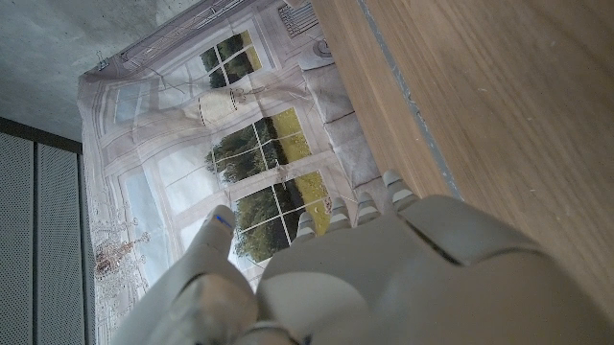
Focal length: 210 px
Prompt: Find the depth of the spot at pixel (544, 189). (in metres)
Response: 0.15 m

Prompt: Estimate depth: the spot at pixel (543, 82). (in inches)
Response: 5 in

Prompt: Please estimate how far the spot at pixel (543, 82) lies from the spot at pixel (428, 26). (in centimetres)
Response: 12 cm

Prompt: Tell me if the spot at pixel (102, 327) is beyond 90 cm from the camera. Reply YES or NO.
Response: NO

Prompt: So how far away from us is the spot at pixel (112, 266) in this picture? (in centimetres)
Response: 60 cm

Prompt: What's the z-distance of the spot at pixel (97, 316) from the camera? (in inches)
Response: 23 in

